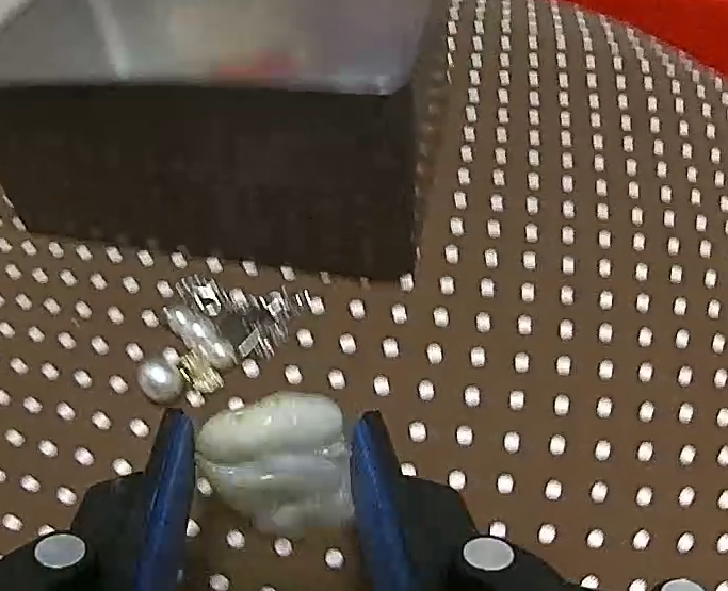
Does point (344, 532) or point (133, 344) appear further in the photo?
point (133, 344)

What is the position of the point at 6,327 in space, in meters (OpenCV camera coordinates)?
(-0.114, 0.011, 0.190)

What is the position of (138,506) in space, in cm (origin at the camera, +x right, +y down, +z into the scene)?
(-3.1, 3.0, 8.6)

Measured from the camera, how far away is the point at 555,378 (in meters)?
0.170

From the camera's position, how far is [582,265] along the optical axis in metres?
0.192

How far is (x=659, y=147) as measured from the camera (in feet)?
0.739

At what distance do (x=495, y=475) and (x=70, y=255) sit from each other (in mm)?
152

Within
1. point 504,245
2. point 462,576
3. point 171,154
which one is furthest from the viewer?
point 504,245

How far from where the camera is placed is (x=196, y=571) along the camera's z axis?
0.141 m

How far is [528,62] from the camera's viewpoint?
260 mm

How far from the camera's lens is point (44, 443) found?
0.163 meters

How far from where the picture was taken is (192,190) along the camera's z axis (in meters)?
0.179

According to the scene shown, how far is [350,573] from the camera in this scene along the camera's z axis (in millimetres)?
140

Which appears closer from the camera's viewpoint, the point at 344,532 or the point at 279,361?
the point at 344,532

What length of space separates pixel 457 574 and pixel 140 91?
13.3 cm

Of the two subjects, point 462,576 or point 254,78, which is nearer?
point 462,576

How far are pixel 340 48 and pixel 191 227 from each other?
74mm

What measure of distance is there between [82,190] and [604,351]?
0.162 metres

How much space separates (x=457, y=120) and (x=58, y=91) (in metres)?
0.143

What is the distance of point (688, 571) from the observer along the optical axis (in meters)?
0.134

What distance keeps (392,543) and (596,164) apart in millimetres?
177

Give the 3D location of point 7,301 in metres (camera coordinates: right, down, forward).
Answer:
(-0.116, 0.003, 0.195)

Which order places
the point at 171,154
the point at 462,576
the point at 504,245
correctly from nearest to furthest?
1. the point at 462,576
2. the point at 171,154
3. the point at 504,245
